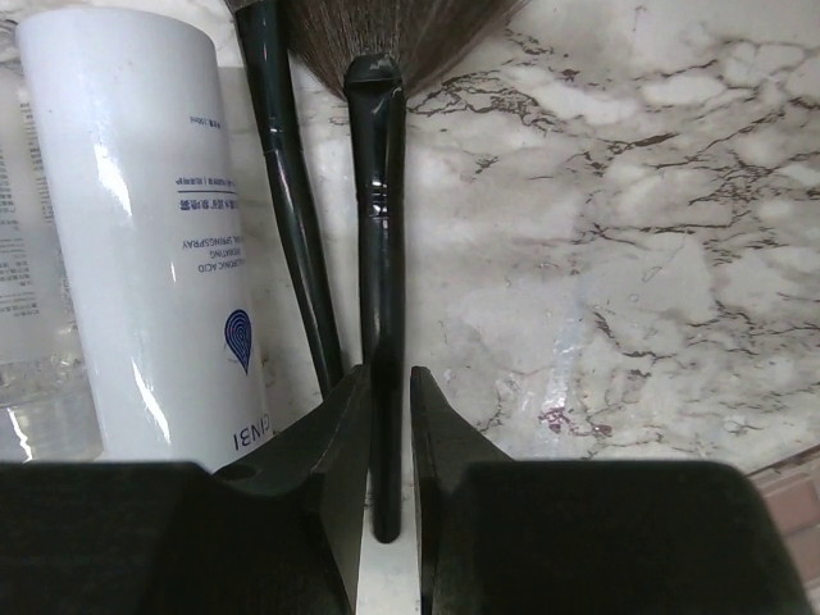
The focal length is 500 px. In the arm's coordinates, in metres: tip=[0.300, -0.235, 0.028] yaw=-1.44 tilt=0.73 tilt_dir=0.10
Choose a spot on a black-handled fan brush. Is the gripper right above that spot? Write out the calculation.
Black-handled fan brush: pixel (374, 50)
Spot straight below the gripper: (391, 373)
Gap right in the image ≈ -0.004 m
Gap up in the image ≈ 0.092 m
Image right, in the arm's axes = (cos(yaw), sin(yaw)) = (cos(-1.44), sin(-1.44)) = (0.130, -0.991)
Image up, in the arm's axes = (-sin(yaw), cos(yaw)) = (0.991, 0.130)
Move = gap right × image right + gap up × image up = -0.004 × (0.130, -0.991) + 0.092 × (0.991, 0.130) = (0.091, 0.016) m
Target = tip + move = (0.300, -0.235) + (0.091, 0.016) = (0.391, -0.219) m
Distance to move = √(0.091² + 0.016²) = 0.092 m
Lined up (within 0.02 m)? 0.092 ≥ 0.02, so no
